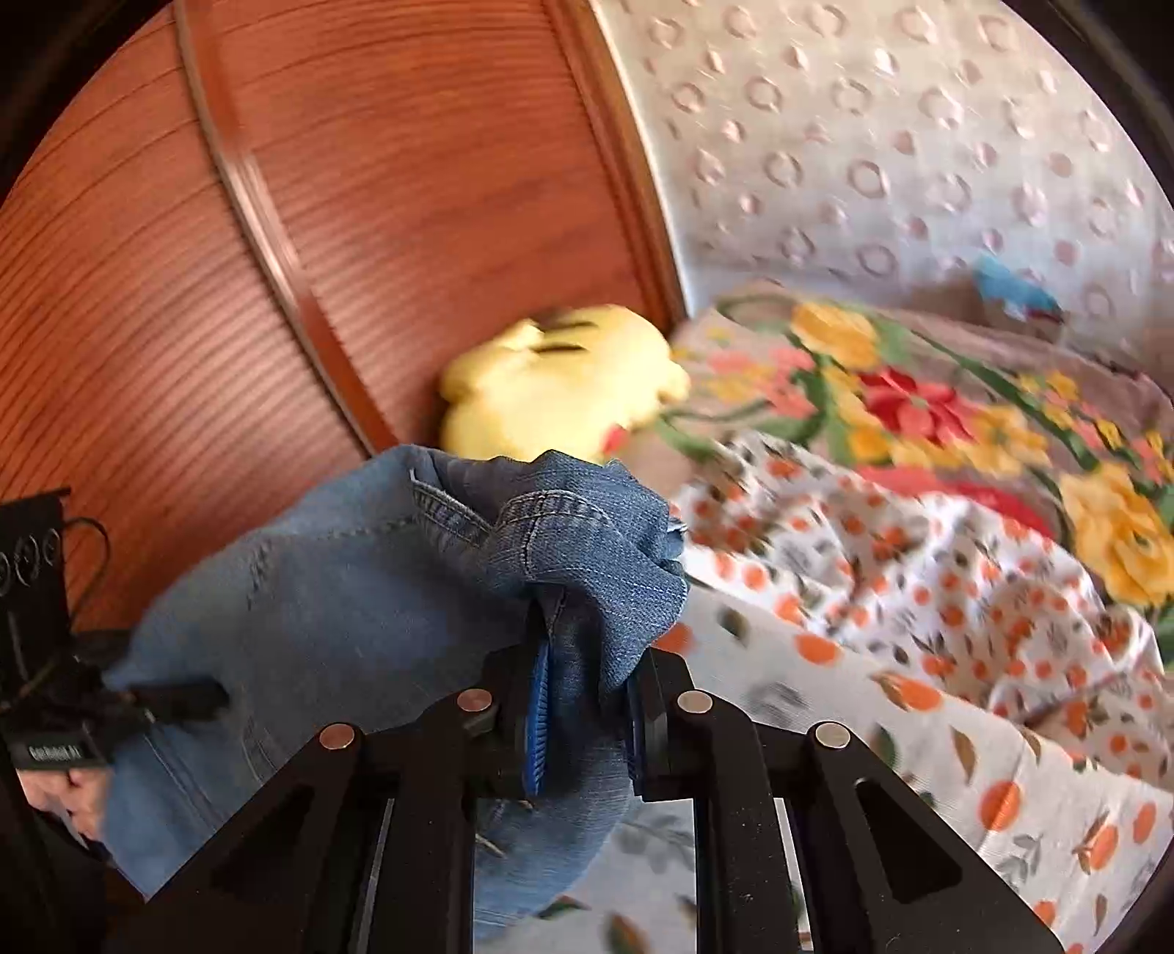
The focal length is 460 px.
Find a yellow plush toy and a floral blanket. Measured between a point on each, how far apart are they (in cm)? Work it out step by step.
Yellow plush toy: pixel (569, 385), depth ~ 55.6 cm
Floral blanket: pixel (960, 435), depth ~ 54.3 cm
Gap in the image plane ~ 62.1 cm
Depth gap = 55.6 - 54.3 = 1.3 cm
Straight-line distance = sqrt(gap in the image plane**2 + depth gap**2) = sqrt(62.1**2 + 1.3**2) = 62.1 cm
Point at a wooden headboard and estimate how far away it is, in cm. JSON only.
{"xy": [271, 194], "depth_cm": 33.2}
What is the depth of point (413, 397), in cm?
56.2
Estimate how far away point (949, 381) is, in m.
0.630
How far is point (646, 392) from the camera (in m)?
0.584
